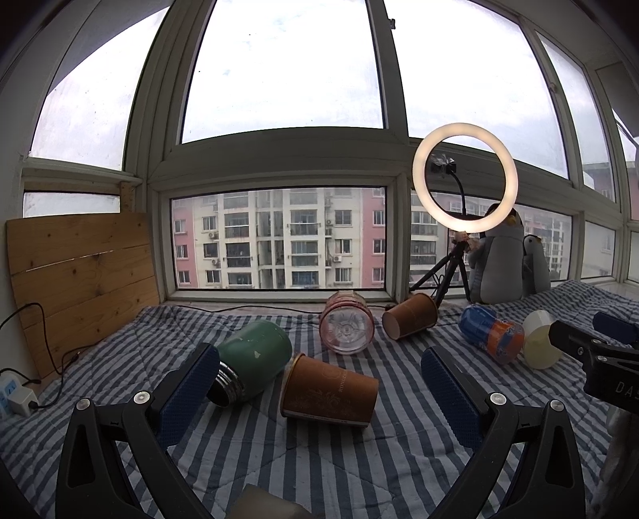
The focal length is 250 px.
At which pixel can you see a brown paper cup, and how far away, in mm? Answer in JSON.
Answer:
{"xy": [330, 393], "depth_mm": 203}

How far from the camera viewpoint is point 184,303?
24.47 inches

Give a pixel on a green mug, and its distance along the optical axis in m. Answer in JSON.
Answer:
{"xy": [254, 361], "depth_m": 0.250}

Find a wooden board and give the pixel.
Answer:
[80, 280]

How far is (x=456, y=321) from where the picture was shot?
451mm

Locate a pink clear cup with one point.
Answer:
(346, 327)

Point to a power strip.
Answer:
(8, 387)

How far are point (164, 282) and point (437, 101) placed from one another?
39.32 inches

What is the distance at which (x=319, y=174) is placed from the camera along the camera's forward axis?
0.58 meters

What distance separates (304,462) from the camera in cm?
16.8

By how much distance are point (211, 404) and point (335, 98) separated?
71.3 centimetres

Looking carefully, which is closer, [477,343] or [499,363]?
[499,363]

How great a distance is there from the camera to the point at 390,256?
0.64 meters

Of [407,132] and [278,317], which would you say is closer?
[278,317]

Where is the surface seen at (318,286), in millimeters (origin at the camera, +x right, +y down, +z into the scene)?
(-6, 41, 687)

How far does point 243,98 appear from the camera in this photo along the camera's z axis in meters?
0.54

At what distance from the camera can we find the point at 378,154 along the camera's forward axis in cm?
55.1

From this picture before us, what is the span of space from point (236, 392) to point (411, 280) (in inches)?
22.47

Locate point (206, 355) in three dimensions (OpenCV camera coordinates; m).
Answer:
(-0.050, 0.036, 0.095)

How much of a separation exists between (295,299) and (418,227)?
0.39 meters

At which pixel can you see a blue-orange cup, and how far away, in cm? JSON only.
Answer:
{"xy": [491, 333], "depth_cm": 29.4}

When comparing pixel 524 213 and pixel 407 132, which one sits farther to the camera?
pixel 524 213

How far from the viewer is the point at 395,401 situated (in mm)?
250
